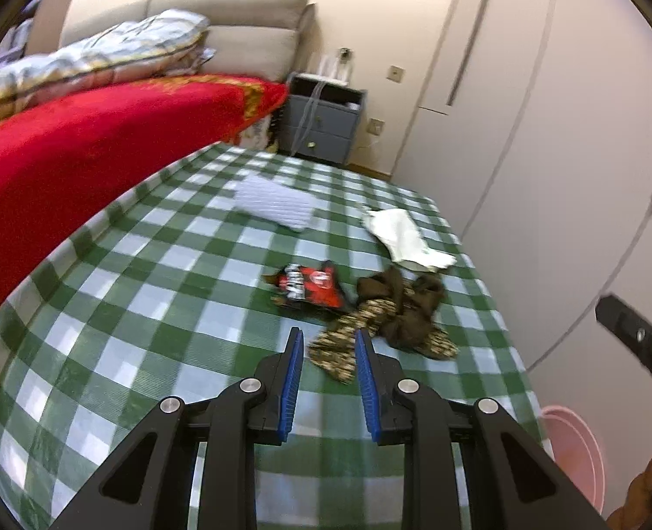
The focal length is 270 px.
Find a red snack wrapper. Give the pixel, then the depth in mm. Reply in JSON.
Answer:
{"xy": [309, 285], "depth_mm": 205}

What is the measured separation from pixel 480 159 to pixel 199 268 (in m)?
0.788

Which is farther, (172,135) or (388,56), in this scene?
(388,56)

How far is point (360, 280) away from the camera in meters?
0.219

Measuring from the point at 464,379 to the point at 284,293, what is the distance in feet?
0.558

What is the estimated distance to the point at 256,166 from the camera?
437mm

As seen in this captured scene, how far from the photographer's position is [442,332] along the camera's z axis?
216mm

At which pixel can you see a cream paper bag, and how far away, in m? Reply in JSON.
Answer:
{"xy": [402, 235], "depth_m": 0.330}

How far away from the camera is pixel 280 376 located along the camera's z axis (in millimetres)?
85

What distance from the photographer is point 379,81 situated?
1.187 meters

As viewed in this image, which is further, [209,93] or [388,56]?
[388,56]

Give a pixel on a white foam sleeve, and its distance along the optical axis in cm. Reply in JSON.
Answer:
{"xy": [276, 201], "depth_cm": 29.2}

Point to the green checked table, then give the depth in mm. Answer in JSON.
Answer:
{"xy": [113, 315], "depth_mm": 150}

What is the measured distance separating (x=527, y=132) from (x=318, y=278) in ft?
2.114

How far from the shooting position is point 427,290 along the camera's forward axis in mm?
215

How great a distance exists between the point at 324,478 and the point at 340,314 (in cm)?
12.4

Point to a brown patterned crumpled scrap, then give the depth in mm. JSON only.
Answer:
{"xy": [391, 320], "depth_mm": 202}

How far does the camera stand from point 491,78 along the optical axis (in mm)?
577

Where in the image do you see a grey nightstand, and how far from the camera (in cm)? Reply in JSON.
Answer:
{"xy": [324, 124], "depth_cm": 103.7}

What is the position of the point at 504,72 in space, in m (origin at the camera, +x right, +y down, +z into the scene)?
(0.539, -0.592, 0.512)

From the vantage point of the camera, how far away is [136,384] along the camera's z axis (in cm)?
12.2

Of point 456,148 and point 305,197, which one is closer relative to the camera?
point 305,197

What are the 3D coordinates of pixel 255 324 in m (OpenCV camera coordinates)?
(-0.052, 0.043, 0.189)
